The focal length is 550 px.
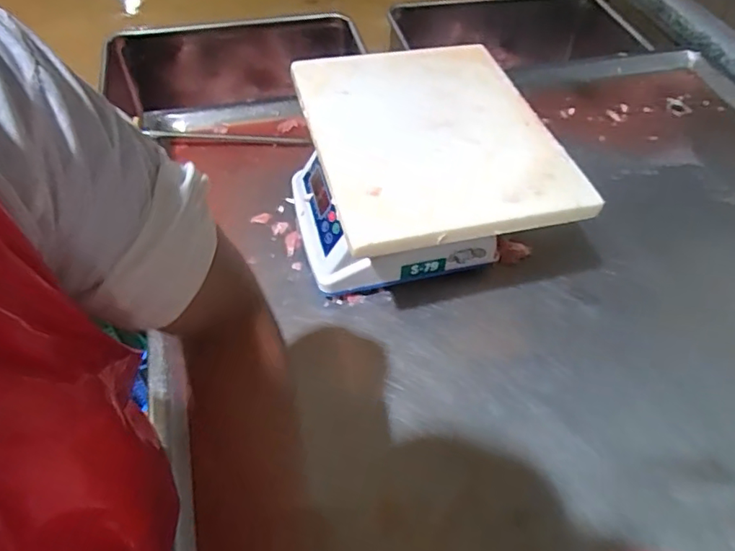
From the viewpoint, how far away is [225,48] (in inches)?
65.75

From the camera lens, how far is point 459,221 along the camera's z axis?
0.601 m

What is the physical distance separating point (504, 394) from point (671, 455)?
0.649ft

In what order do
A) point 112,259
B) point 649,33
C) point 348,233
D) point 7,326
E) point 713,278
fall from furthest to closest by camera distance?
point 649,33 → point 713,278 → point 348,233 → point 112,259 → point 7,326

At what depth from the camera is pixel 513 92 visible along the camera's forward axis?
2.523ft

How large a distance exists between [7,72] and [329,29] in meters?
1.448

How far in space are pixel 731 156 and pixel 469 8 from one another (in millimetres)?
985

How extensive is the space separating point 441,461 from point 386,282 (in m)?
0.245

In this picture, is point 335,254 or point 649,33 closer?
point 335,254

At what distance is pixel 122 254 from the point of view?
0.979ft

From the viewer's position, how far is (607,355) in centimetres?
71.4

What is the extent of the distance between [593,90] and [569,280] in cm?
52.2

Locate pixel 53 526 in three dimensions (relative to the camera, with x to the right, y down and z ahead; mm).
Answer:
(-155, 124, 271)

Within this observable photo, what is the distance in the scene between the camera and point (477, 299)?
2.519 ft

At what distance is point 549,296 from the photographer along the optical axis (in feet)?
2.534

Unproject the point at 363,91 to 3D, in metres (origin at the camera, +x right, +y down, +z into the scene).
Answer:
(-0.005, -0.255, 0.762)

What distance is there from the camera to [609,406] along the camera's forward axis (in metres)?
0.670

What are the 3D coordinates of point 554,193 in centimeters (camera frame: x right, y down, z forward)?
(21.8, -9.6, 64.2)

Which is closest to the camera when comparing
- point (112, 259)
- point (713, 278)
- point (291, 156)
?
point (112, 259)

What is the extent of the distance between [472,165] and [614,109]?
1.782 ft

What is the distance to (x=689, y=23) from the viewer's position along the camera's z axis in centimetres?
159.2

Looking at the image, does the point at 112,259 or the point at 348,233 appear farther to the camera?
the point at 348,233

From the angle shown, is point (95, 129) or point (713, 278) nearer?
point (95, 129)
